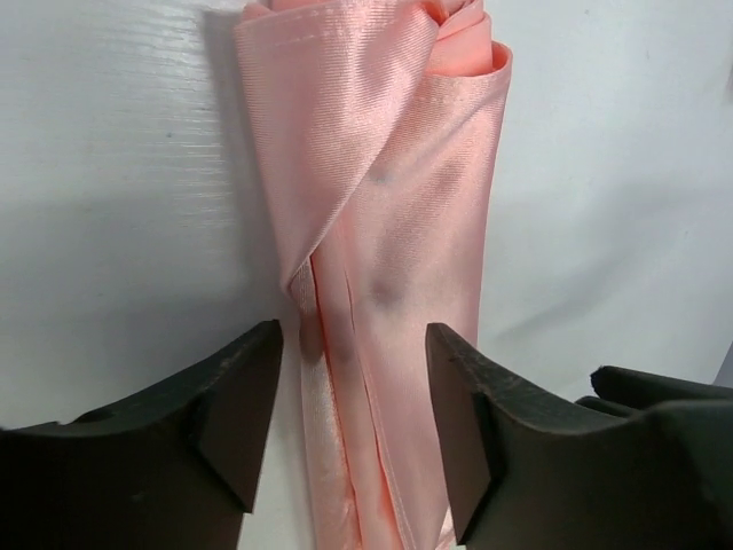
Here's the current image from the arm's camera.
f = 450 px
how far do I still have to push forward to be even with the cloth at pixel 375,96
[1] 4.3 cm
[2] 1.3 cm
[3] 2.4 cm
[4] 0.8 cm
3
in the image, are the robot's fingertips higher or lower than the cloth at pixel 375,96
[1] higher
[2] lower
2
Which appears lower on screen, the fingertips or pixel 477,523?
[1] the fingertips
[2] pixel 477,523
2
